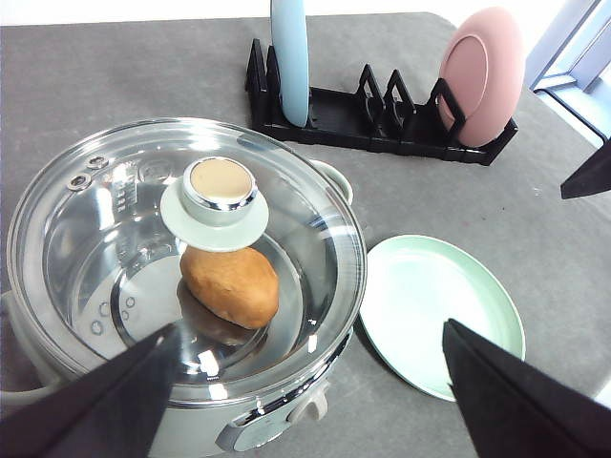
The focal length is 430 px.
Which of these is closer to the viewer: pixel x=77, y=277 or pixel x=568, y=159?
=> pixel x=77, y=277
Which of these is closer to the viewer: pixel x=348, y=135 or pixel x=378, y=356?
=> pixel x=378, y=356
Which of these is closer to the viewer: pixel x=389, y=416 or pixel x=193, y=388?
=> pixel x=193, y=388
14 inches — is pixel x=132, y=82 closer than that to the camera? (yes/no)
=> no
